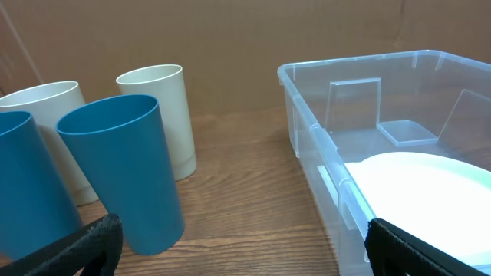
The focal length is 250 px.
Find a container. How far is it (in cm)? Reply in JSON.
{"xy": [400, 103], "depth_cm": 44.1}
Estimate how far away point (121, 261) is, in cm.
28.0
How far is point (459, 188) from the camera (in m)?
0.299
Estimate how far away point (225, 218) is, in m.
0.320
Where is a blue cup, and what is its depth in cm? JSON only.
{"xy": [110, 130], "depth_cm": 19.9}
